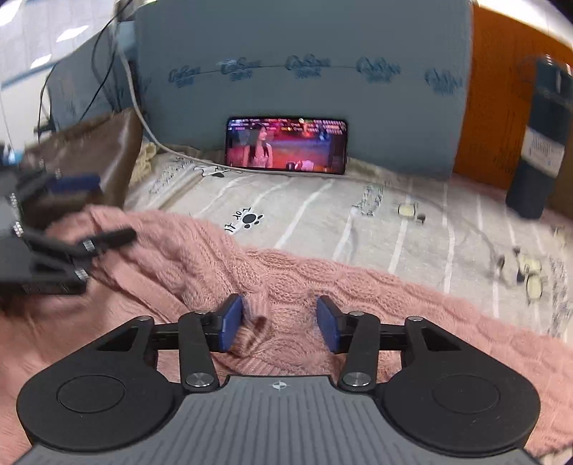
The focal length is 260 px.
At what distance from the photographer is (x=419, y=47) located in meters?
0.225

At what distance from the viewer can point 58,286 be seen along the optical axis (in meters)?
0.126

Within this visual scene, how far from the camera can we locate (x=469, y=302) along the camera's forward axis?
142 mm

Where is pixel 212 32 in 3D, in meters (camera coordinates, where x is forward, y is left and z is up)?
(0.267, 0.085, 0.272)

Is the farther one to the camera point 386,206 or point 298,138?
point 298,138

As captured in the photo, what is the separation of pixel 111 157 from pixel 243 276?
25.3 cm

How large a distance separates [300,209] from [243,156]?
13.8cm

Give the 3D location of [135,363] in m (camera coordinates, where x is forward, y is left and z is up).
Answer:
(0.058, 0.037, -0.033)

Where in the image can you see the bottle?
[540,142]

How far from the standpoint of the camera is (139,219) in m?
0.214

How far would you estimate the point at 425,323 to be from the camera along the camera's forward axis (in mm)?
78

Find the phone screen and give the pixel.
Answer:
(286, 145)

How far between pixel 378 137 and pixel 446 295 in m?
0.234

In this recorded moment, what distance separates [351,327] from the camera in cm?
8.8

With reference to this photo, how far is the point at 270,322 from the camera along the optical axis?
14.9cm

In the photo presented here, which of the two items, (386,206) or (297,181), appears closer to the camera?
(386,206)

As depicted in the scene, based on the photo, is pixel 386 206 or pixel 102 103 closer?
pixel 386 206

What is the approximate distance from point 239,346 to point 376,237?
143 mm

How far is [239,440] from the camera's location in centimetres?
4.1
